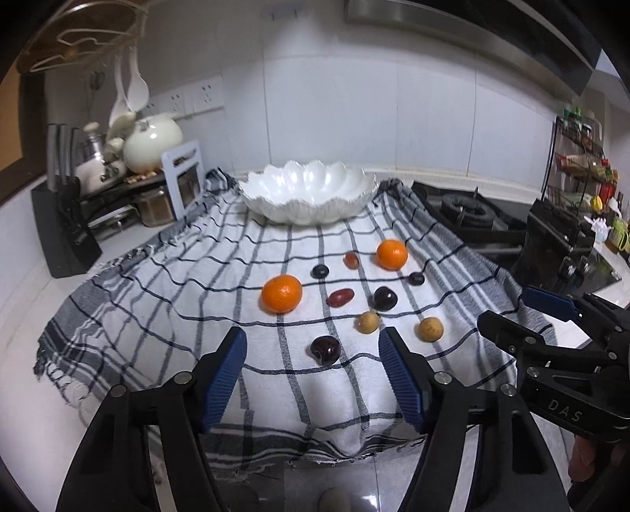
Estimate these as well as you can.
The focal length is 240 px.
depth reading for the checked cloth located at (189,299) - 0.290 m.
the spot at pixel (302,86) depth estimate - 0.468 m.
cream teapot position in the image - (154,144)
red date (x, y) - (340,297)
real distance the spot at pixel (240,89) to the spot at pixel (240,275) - 0.477 m.
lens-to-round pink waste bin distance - Not in view.
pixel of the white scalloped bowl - (311,193)
